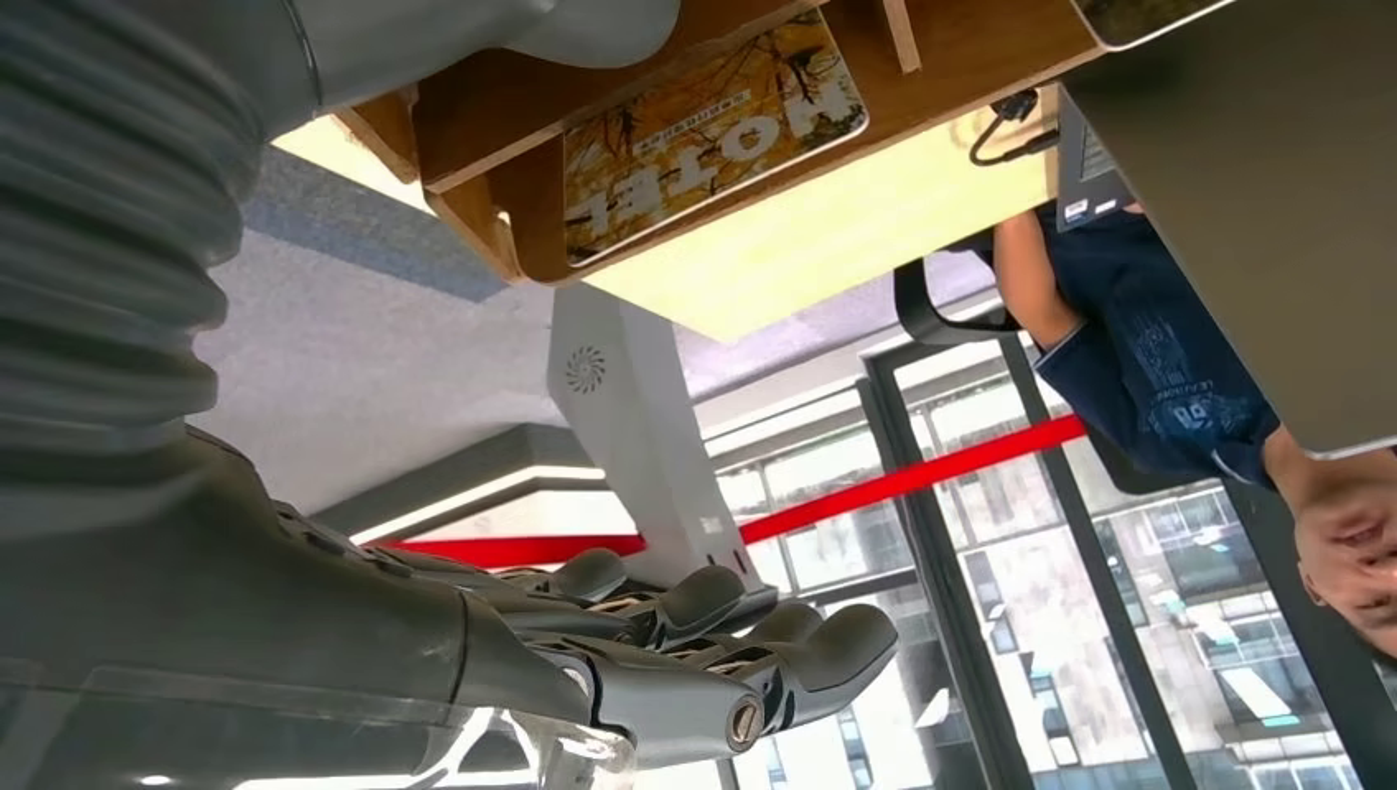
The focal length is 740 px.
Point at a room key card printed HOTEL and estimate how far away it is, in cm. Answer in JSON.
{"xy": [748, 114], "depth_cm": 12.4}
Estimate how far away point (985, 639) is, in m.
3.347
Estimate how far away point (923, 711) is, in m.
3.359
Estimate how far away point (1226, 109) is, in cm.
33.2
